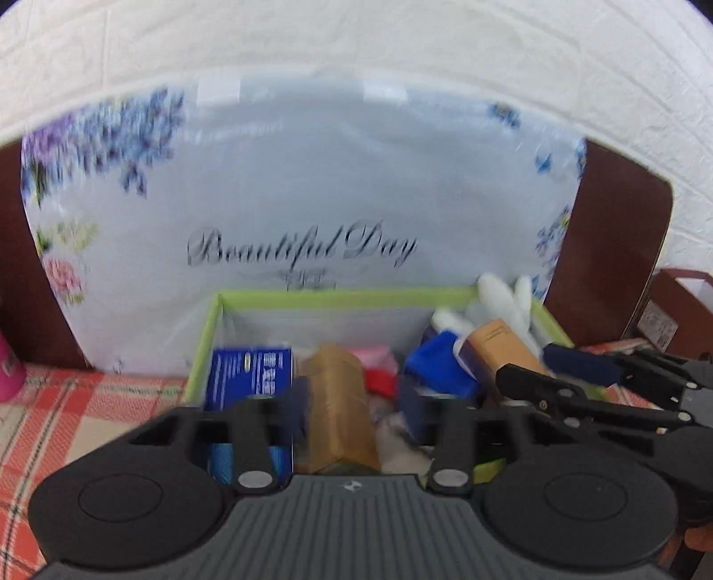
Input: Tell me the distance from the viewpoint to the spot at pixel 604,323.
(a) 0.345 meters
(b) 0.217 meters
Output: a
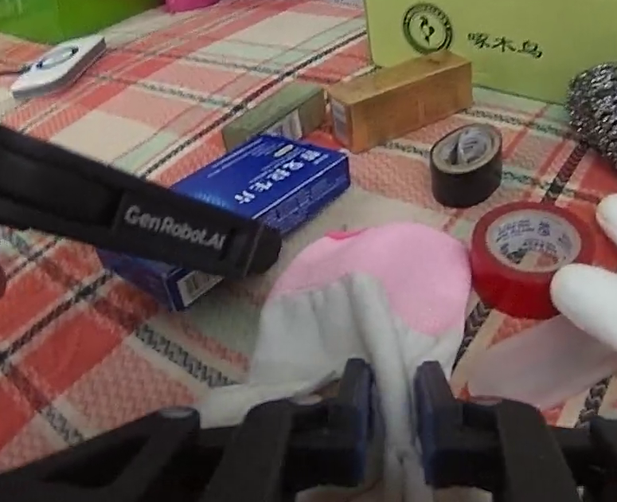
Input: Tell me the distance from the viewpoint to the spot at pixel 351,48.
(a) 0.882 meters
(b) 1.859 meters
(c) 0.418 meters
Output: c
